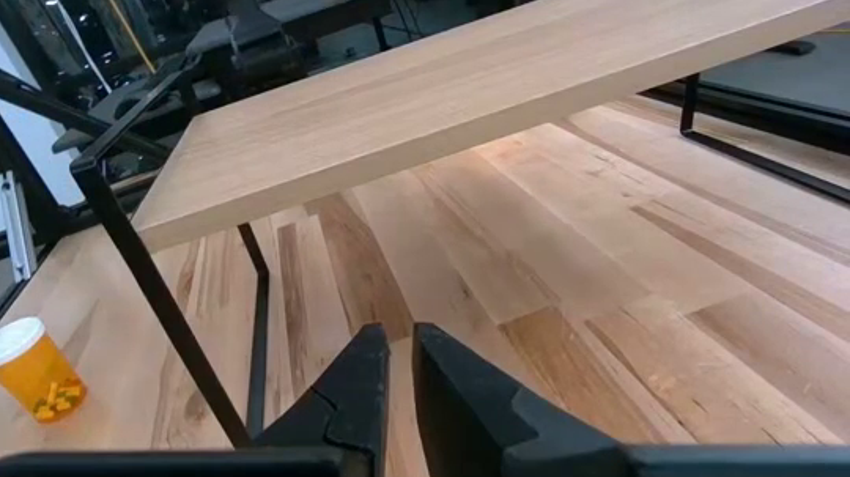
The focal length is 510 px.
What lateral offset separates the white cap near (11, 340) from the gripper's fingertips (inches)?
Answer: left: 9.5
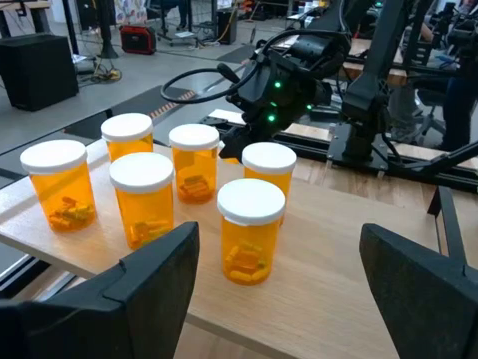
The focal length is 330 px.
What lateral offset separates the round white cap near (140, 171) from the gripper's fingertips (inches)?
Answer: left: 3.7
